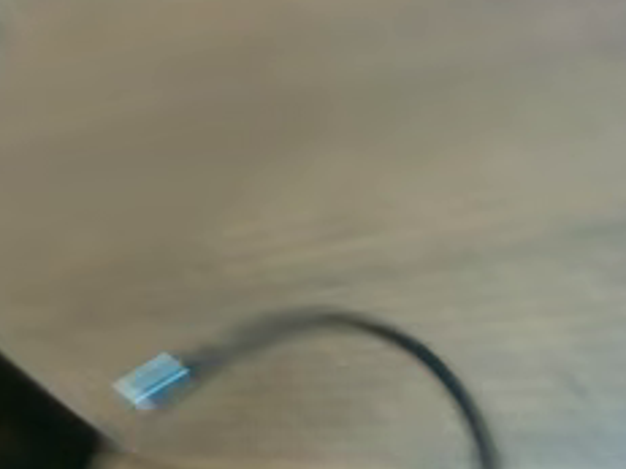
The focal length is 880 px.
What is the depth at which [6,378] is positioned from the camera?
0.184 metres

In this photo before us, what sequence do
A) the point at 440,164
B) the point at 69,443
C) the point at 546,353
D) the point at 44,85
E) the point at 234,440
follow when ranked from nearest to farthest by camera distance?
the point at 69,443
the point at 546,353
the point at 234,440
the point at 440,164
the point at 44,85

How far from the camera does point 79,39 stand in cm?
59.9

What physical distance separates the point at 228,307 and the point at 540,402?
0.472 ft

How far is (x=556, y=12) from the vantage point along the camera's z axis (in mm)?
437

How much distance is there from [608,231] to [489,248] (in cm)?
4.4

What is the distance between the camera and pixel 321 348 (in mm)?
359

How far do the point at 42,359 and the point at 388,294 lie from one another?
0.569 ft

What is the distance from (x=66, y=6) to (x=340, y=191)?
1.077 feet

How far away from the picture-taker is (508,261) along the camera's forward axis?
1.161 ft

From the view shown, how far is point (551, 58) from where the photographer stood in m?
0.418

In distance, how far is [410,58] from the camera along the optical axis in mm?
455

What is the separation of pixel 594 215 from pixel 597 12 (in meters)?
0.120

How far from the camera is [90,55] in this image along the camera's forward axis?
57.9cm

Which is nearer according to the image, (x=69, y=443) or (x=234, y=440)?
(x=69, y=443)

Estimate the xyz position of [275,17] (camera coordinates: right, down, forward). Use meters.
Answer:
(-0.024, -0.124, 0.524)

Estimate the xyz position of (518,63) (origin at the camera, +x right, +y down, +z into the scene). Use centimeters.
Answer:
(9.2, -7.6, 42.4)

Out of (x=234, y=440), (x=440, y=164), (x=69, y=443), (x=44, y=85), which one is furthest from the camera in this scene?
(x=44, y=85)

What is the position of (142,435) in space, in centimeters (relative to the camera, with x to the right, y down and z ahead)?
(-7.3, 8.5, 36.3)

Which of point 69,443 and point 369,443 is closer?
point 69,443

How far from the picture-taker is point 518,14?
0.446 m

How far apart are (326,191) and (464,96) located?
0.252 ft

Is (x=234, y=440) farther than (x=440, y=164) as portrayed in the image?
No
